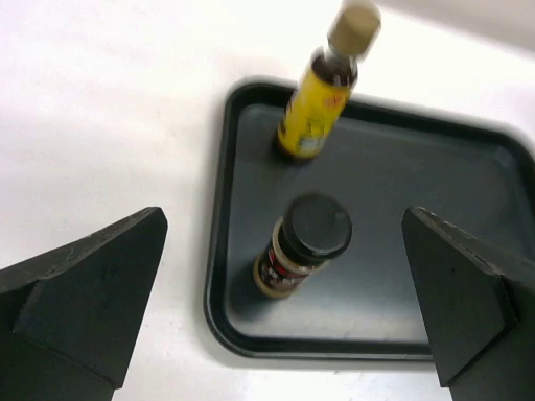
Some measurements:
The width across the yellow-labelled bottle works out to 34 millimeters.
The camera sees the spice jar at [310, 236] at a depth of 223 millimeters.
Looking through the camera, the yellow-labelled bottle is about 311 millimeters away.
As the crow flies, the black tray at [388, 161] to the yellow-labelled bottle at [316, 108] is 131 millimeters.
